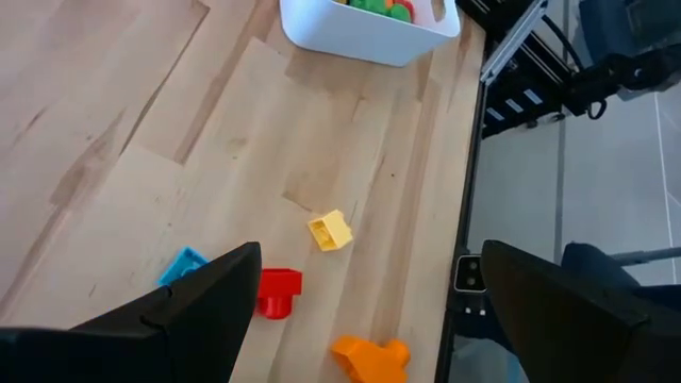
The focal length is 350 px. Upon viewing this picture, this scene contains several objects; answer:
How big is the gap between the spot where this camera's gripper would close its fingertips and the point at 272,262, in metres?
0.216

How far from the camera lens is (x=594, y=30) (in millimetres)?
1809

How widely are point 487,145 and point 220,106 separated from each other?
72.41 inches

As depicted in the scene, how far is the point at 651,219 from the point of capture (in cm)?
282.5

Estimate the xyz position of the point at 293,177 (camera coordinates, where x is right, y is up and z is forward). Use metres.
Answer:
(-0.049, 0.017, 0.337)

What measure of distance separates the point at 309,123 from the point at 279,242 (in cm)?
12.7

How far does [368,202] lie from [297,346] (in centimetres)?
16.0

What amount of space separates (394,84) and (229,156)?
0.236 metres

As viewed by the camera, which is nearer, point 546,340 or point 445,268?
point 546,340

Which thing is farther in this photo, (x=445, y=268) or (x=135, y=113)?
(x=445, y=268)

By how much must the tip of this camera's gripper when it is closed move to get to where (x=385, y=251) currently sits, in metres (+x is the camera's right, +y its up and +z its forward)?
(0.036, -0.043, 0.265)

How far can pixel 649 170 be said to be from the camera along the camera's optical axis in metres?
3.023

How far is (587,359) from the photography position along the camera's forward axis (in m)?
0.067

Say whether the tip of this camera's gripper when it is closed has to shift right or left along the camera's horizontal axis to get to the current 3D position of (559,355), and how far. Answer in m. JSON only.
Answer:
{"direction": "right", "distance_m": 0.037}

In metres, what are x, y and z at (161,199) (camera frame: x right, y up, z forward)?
(-0.145, -0.004, 0.273)

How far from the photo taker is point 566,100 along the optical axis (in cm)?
65.7

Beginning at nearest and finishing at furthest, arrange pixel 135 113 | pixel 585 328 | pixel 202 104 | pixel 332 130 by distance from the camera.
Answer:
pixel 585 328
pixel 135 113
pixel 202 104
pixel 332 130

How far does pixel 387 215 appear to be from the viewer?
1.268 ft

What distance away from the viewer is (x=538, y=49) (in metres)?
0.621

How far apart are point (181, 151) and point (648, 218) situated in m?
3.646

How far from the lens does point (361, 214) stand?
369mm

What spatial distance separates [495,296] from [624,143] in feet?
11.957

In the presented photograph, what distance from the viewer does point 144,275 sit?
25.6 centimetres

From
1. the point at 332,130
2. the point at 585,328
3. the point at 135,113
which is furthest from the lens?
the point at 332,130

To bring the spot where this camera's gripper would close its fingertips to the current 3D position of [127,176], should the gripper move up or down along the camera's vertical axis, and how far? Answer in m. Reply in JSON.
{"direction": "up", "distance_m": 0.033}

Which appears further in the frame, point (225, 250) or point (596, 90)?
point (596, 90)

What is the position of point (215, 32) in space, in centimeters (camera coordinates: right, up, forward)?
(-12.2, 15.5, 32.6)
